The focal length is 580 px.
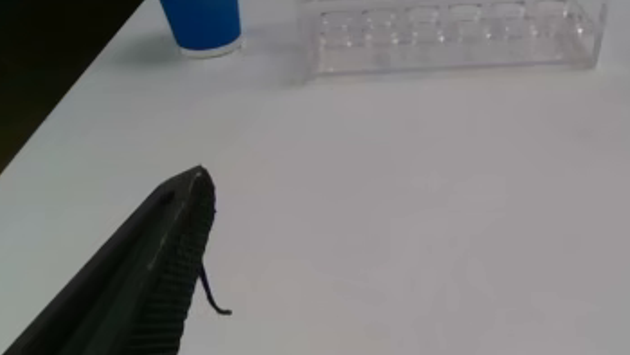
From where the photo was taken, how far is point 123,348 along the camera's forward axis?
0.263 ft

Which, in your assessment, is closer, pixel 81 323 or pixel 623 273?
pixel 81 323

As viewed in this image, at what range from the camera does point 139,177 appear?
0.40m

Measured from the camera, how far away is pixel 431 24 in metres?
0.45

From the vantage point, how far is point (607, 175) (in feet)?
1.12

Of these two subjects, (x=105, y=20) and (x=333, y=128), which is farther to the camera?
(x=105, y=20)

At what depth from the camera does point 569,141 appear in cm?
37.5

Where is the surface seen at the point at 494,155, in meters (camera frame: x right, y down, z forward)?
(0.118, -0.014, 0.373)

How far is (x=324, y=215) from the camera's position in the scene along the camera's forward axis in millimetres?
345

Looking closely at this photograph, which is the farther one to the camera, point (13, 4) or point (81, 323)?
point (13, 4)

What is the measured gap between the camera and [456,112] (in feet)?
1.38

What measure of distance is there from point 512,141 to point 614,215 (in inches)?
3.57

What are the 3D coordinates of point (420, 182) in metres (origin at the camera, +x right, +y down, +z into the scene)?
(0.066, 0.004, 0.359)

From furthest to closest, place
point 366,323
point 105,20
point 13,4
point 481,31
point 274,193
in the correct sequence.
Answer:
point 13,4
point 105,20
point 481,31
point 274,193
point 366,323

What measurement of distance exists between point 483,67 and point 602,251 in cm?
21.7

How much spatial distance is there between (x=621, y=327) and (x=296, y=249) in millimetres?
171

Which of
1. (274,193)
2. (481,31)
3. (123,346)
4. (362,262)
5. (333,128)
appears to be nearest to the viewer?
(123,346)

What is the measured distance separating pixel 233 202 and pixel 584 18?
0.986 feet

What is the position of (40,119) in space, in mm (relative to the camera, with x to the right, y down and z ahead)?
(-933, -194, 2124)

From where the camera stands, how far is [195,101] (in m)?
0.47

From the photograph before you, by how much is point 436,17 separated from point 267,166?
0.595ft

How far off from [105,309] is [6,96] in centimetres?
248.0

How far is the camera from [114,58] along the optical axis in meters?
0.56
